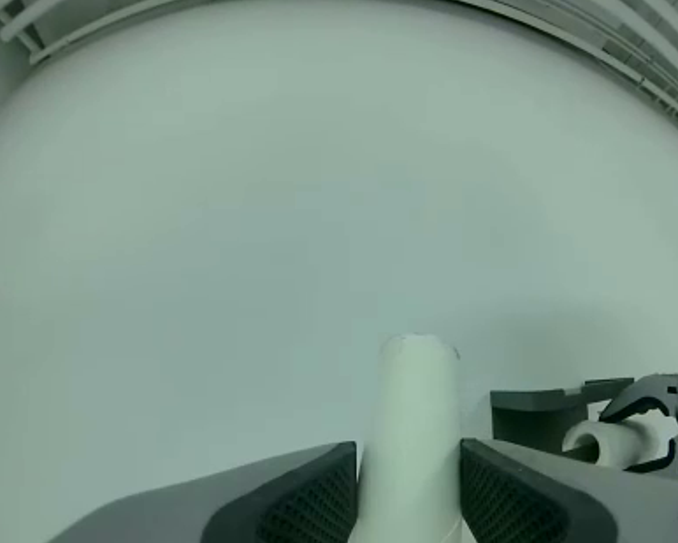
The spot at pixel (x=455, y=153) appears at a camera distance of 43.0 cm.
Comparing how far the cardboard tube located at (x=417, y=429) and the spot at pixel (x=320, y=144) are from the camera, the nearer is the cardboard tube located at (x=417, y=429).
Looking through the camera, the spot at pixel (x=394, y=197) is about 38.7 cm away.
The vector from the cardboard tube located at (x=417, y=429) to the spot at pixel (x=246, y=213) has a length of 36.5 cm.
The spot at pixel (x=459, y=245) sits 35.2 cm from the camera.
